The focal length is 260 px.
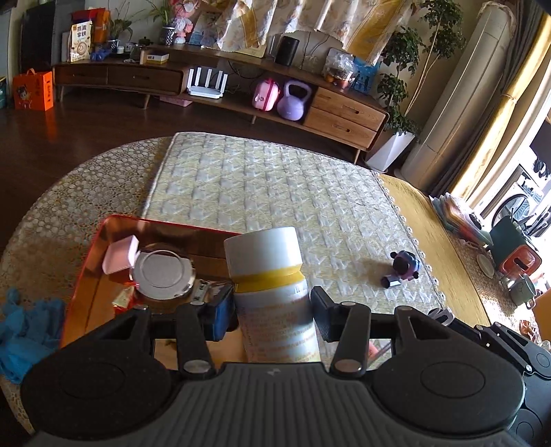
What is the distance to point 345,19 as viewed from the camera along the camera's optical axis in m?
1.164

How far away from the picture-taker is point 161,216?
0.348 metres

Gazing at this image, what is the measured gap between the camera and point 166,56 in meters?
1.310

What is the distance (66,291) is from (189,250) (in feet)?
0.558

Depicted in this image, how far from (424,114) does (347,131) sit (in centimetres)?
68.1

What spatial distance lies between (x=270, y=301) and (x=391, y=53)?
1.836 m

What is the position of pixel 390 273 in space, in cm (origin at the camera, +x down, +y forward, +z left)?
(7.7, 40.8, -20.2)

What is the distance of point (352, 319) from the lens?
8.7 cm

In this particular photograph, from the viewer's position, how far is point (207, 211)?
38.3cm

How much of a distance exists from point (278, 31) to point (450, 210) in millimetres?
1455

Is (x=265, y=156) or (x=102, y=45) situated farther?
(x=102, y=45)

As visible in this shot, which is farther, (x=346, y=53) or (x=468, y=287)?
(x=346, y=53)

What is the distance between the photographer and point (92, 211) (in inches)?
12.47

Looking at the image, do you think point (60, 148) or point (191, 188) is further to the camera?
point (60, 148)

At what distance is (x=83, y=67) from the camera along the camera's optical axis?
116.7 centimetres

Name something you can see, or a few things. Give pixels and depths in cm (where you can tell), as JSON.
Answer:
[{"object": "blue glove", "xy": [24, 327]}, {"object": "pink case", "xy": [121, 254], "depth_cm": 25.4}, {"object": "white bottle", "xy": [272, 275], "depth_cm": 13.1}, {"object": "red tray", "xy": [103, 227], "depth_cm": 23.8}, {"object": "round silver-lidded jar", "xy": [162, 272], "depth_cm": 25.8}, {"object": "quilted mat", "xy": [276, 193], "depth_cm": 46.3}]

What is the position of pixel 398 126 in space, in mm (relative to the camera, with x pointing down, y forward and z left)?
(-692, 1494, -847)

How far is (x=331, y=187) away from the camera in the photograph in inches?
21.02
